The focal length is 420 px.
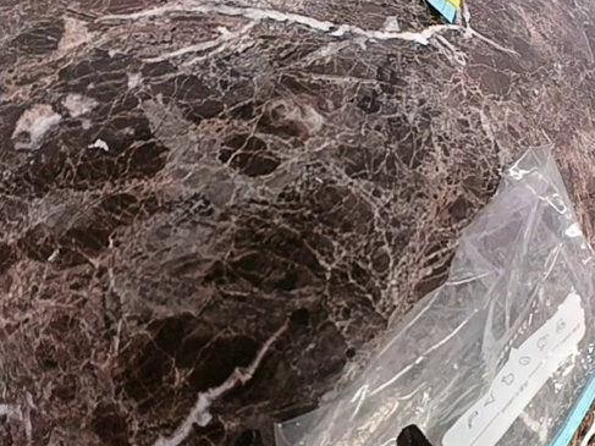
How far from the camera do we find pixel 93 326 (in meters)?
0.102

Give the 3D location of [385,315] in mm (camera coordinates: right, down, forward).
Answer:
(30, 31, 137)

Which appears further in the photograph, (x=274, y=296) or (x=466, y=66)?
(x=466, y=66)

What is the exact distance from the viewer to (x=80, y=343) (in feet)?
0.327

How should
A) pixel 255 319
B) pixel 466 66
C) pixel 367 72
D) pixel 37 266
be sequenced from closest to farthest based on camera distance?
pixel 37 266 → pixel 255 319 → pixel 367 72 → pixel 466 66

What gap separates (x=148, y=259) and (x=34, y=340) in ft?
0.131

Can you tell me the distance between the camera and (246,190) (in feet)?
0.427

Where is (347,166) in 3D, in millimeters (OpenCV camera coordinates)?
(18, -20, 147)

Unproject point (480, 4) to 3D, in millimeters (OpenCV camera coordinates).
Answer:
(113, -138, 221)

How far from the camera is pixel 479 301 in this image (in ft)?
0.507

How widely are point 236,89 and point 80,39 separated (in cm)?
5.8

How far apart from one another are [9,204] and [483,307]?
0.170 metres

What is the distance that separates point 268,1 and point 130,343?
0.136 metres

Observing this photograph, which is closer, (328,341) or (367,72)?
(328,341)

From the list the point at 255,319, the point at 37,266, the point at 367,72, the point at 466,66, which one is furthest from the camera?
the point at 466,66

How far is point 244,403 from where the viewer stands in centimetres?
11.2

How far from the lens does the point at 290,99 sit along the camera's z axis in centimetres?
14.5

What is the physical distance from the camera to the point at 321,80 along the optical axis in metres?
0.153

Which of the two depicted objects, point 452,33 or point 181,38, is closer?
point 181,38

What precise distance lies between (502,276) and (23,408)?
17.9 centimetres

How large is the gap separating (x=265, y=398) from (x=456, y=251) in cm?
9.3

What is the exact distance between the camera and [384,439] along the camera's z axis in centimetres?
12.5

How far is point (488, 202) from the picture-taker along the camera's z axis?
0.564 feet
